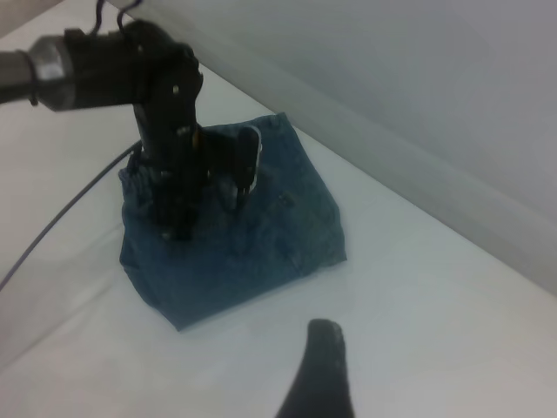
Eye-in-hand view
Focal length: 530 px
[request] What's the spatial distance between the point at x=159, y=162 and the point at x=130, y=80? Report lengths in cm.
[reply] 10.8 cm
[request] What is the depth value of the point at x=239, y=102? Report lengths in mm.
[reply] 849 mm
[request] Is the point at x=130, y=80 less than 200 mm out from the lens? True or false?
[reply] False
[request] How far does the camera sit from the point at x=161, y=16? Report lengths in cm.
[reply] 94.3 cm
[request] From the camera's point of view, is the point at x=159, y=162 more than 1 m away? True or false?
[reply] False
